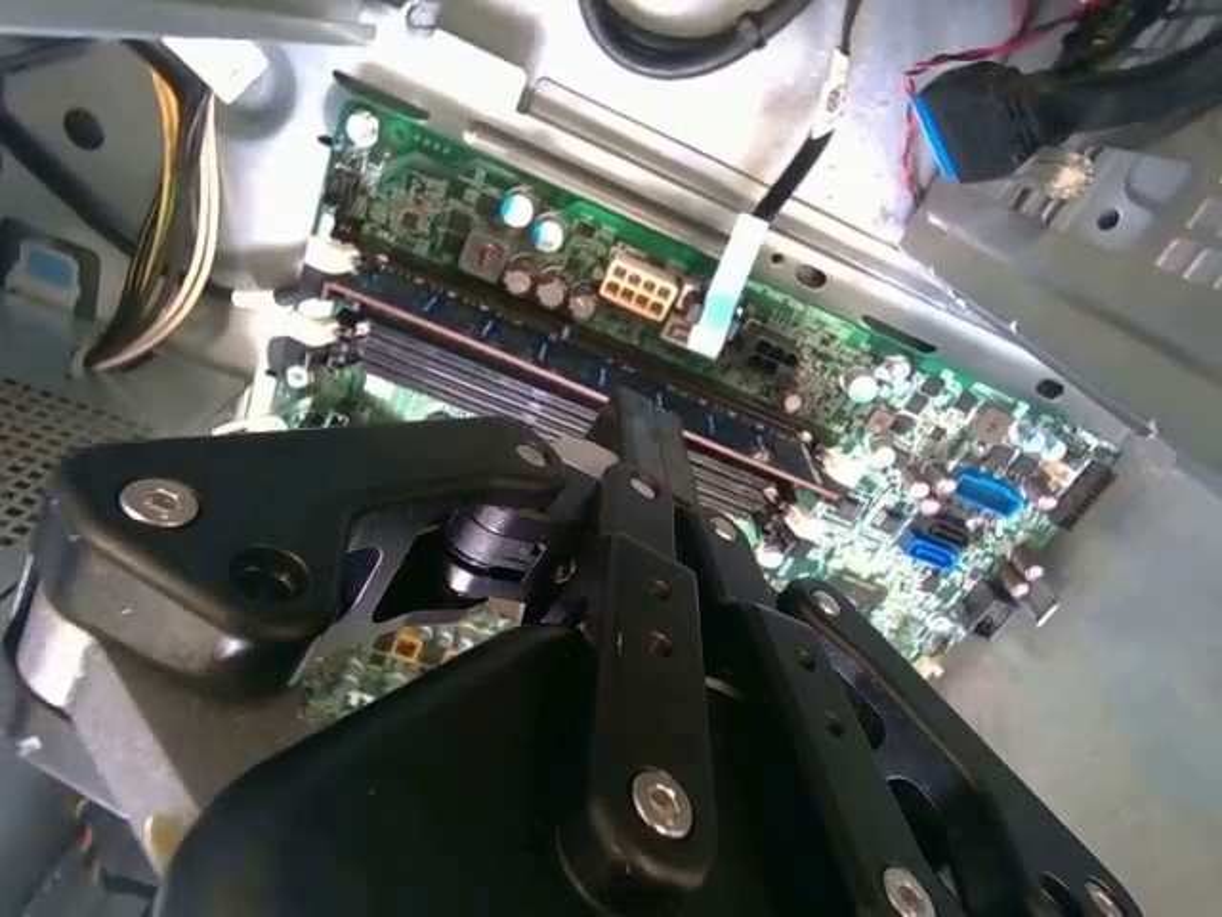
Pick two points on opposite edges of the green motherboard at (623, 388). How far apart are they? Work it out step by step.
True size ≈ 22.3 cm
Endpoints: (357, 270), (1037, 574)
Size in the image = √((1037 − 357)² + (574 − 270)²) = 745 px
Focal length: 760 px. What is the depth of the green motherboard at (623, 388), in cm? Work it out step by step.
Depth = focal length × true size ÷ size in the image = 760 × 22.3 ÷ 745 = 22.7 cm
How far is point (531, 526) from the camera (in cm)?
10.8
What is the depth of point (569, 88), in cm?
19.6
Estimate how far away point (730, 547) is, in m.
0.120
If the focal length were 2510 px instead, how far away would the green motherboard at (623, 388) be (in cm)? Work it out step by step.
Depth = focal length × true size ÷ size in the image = 2510 × 22.3 ÷ 745 = 75.1 cm
